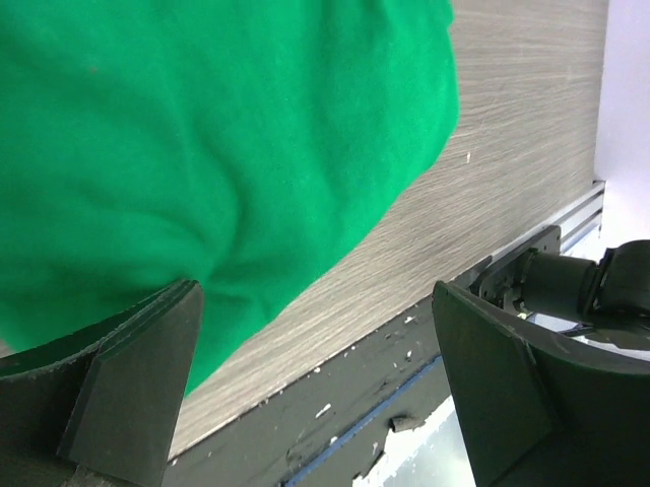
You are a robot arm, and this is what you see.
* **end effector tip to the green cloth at (219, 142) distance:** 6 centimetres
